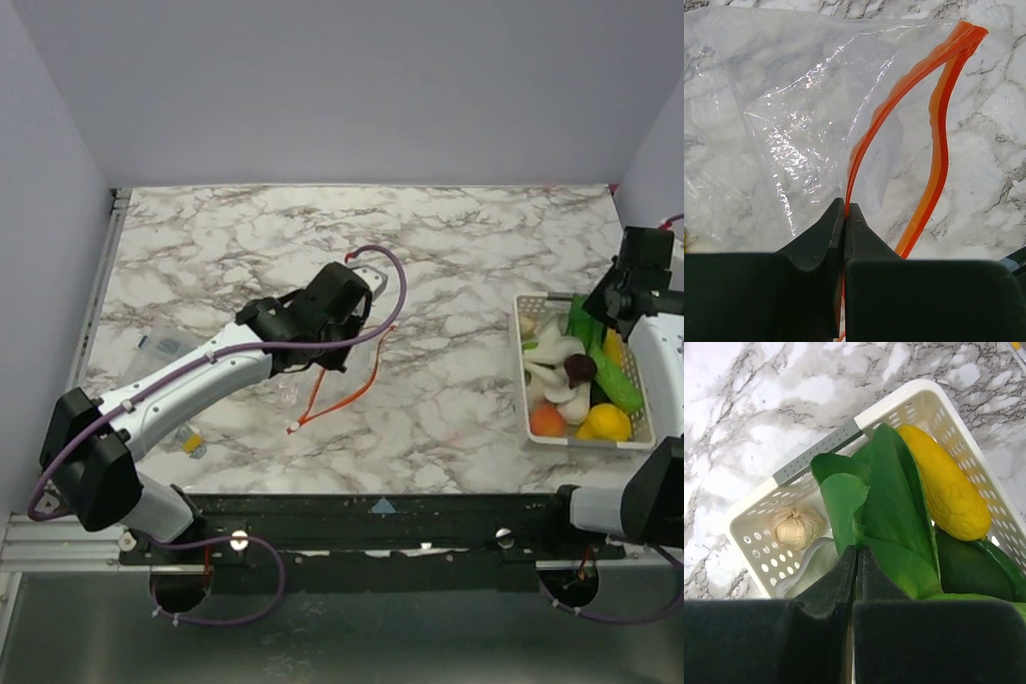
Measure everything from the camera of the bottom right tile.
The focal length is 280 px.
Estimate the real-world distance between the white garlic at pixel column 797, row 527 and the leafy green vegetable at pixel column 888, row 498. No need to be exact. Answer: 134 millimeters
Which lies at a shorter distance from the camera: the white slotted basket at pixel column 890, row 402 or the leafy green vegetable at pixel column 888, row 498? Answer: The leafy green vegetable
Give the depth of the white garlic at pixel column 797, row 527 relative to the camera. No need to be exact. Answer: 272 millimeters
Depth ordering question: the surface at column 848, row 470 in front of the surface at column 1016, row 569 relative to the camera? Answer yes or no. Answer: Yes
